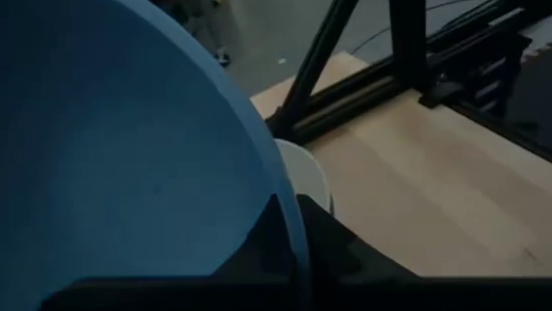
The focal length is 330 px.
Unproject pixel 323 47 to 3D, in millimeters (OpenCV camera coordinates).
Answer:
(54, -125, 375)

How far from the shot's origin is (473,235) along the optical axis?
0.299 m

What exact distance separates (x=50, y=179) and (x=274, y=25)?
274.7cm

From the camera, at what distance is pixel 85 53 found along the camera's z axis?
112 millimetres

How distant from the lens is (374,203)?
35.8 cm

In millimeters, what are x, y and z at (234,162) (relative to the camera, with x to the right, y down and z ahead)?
(-15, 2, 115)

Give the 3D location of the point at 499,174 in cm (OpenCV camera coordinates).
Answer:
(22.9, 1.9, 33.6)

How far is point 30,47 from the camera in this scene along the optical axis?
0.112m

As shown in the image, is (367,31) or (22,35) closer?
(22,35)

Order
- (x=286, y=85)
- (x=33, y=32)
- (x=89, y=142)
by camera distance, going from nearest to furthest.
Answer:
(x=33, y=32), (x=89, y=142), (x=286, y=85)

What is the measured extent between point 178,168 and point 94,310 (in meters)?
0.095

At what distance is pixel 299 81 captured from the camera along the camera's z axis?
0.397m

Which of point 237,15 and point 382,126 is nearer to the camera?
point 382,126

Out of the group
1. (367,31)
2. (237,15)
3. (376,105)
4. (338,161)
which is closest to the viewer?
(338,161)

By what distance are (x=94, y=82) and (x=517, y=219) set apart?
1.146 ft

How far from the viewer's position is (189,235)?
0.137 m

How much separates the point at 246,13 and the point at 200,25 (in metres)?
0.476

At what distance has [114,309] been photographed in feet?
0.116

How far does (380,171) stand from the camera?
0.387 metres

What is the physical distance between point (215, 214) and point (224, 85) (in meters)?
0.063

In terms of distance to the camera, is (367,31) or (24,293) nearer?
(24,293)

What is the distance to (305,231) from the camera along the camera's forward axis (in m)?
0.083

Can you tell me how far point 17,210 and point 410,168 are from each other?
1.175 feet
